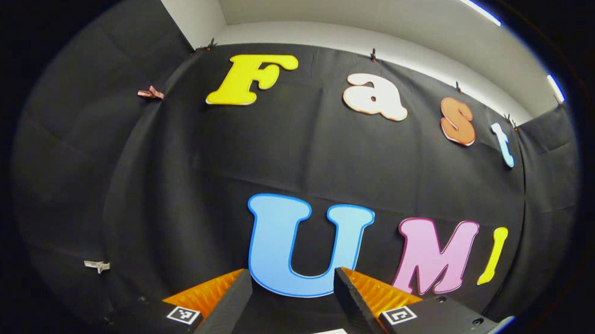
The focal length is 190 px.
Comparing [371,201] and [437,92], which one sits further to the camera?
[437,92]

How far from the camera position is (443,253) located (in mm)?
395

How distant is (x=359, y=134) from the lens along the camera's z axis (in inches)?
21.09

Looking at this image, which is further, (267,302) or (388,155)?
(388,155)

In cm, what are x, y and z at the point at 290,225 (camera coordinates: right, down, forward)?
(-1.7, 15.9, 44.0)

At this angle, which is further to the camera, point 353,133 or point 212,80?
point 212,80

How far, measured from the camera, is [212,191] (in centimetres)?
46.9

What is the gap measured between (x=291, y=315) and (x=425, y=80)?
1.099 m

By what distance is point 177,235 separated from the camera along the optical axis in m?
0.418

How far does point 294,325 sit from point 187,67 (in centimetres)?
115.8

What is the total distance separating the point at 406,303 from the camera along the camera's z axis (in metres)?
0.066

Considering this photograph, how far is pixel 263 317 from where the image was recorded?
34.1 cm

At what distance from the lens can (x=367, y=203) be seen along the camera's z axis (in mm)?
461

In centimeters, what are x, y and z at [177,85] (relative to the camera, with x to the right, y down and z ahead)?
(-48.6, -39.9, 61.4)

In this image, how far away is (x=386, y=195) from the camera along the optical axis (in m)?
0.469

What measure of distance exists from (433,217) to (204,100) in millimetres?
851

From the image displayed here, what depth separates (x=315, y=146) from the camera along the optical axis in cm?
51.8

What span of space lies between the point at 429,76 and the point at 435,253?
33.67 inches

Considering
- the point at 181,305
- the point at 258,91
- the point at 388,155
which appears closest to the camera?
the point at 181,305

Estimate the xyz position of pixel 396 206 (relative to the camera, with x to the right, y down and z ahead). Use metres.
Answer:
(0.270, 0.114, 0.458)

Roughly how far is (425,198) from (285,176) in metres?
0.408

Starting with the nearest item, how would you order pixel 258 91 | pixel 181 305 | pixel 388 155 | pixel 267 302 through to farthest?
pixel 181 305 → pixel 267 302 → pixel 388 155 → pixel 258 91
